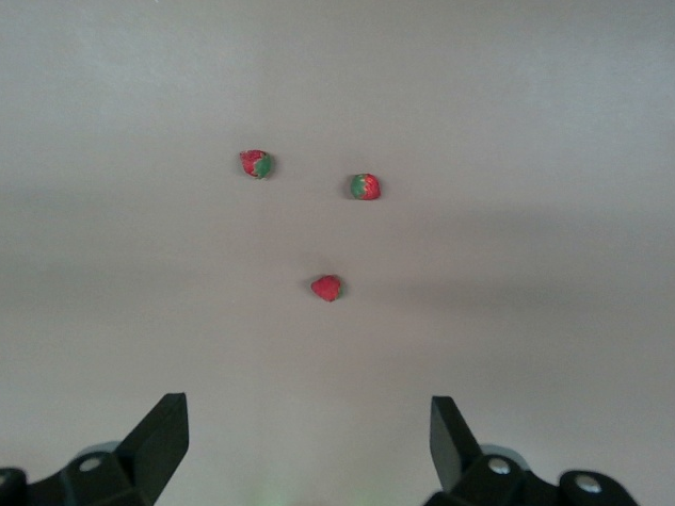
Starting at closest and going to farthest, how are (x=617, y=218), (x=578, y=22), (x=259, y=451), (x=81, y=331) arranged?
(x=578, y=22)
(x=617, y=218)
(x=81, y=331)
(x=259, y=451)

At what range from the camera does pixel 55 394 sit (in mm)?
582

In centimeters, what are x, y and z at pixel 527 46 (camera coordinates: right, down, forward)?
(20.6, -22.5, 44.3)

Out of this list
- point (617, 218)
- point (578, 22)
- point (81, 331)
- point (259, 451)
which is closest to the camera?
point (578, 22)

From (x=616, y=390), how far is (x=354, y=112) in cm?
52.7

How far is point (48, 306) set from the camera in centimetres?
54.1

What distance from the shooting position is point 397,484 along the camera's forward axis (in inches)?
24.71

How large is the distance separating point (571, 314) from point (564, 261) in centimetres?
7.7

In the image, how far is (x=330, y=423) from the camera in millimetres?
594

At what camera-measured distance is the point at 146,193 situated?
0.495 m

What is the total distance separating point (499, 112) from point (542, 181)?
9.8 cm

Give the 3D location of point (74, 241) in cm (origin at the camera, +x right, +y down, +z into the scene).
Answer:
(-32.9, -1.5, 51.4)

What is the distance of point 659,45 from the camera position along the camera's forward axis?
442 mm

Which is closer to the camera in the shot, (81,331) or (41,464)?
(81,331)

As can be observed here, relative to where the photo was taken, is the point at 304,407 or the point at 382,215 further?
the point at 304,407

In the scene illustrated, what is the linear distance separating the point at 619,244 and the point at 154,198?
0.576 metres

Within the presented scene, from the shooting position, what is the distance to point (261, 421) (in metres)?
0.593

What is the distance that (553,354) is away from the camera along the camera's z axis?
0.557 meters

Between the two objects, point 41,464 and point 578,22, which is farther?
point 41,464

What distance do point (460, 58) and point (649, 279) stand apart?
37.3cm

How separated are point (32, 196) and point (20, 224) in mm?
41

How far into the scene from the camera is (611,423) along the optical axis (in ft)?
1.935

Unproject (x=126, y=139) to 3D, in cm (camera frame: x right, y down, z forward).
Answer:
(-24.4, -13.2, 47.6)
